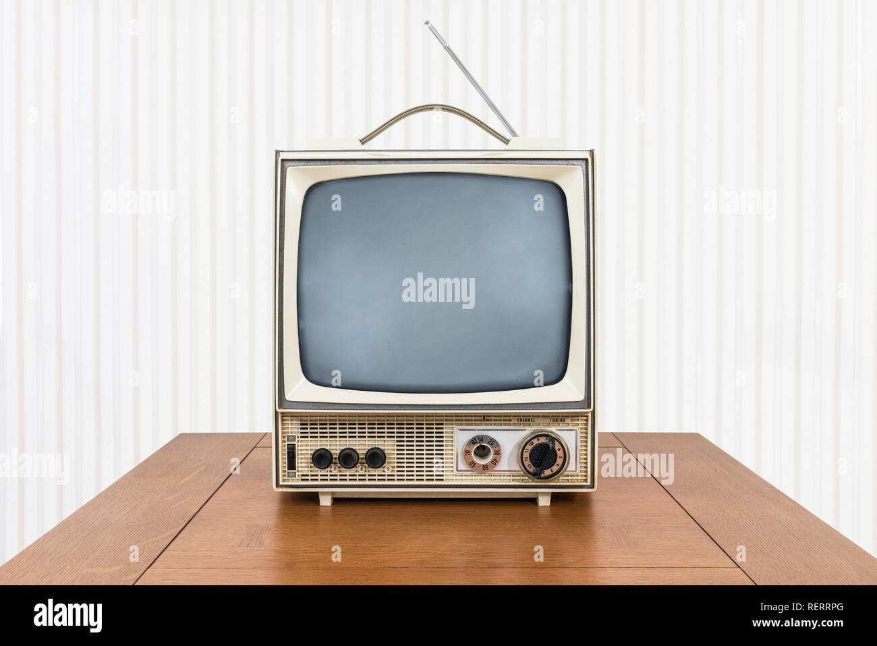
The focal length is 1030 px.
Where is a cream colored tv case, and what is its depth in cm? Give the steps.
Pixel: (436, 420)
Edges: (428, 497), (449, 152)
Size in pixels = √((449 − 428)² + (497 − 152)²) = 346 px
True size ≈ 38.3 cm
Distance = focal length × true size ÷ size in pixels = 1030 × 38.3 ÷ 346 = 114.0 cm
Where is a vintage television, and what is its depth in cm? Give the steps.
Pixel: (435, 318)
Edges: (428, 494), (442, 38)
Size in pixels = √((442 − 428)² + (494 − 38)²) = 456 px
True size ≈ 50.7 cm
Distance = focal length × true size ÷ size in pixels = 1030 × 50.7 ÷ 456 = 114.5 cm
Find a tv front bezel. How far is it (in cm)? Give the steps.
Pixel: (437, 160)
Edges: (276, 277), (592, 277)
Size in pixels = 592 − 276 = 316 px
True size ≈ 34.9 cm
Distance = focal length × true size ÷ size in pixels = 1030 × 34.9 ÷ 316 = 113.8 cm
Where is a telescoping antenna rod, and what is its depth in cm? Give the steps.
Pixel: (471, 78)
Edges: (426, 21), (516, 136)
Size in pixels = √((516 − 426)² + (136 − 21)²) = 146 px
True size ≈ 18.1 cm
Distance = focal length × true size ÷ size in pixels = 1030 × 18.1 ÷ 146 = 127.7 cm
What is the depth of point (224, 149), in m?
1.698
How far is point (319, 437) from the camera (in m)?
1.155
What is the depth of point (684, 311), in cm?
171.1
